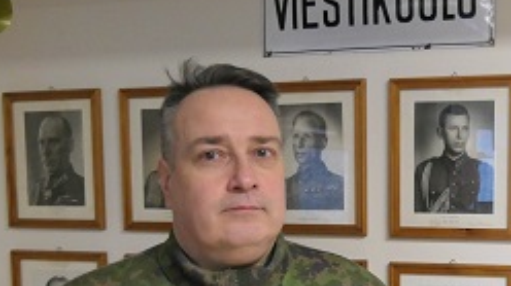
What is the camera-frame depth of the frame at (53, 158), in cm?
196.3
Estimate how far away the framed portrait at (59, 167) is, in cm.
196.3
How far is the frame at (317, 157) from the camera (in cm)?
177.9
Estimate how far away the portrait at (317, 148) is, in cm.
177.9
